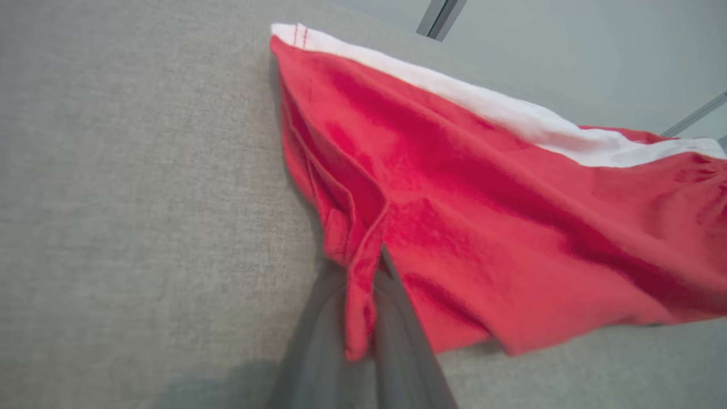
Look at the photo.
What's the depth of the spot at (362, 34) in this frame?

21.2cm

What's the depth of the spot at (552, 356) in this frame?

11.7cm

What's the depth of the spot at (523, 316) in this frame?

9.9cm

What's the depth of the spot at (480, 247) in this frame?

10.6cm

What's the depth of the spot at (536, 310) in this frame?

10.1cm

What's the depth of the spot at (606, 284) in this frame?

11.9cm

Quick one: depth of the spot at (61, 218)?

7.4cm

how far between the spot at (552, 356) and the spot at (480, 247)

6.1cm

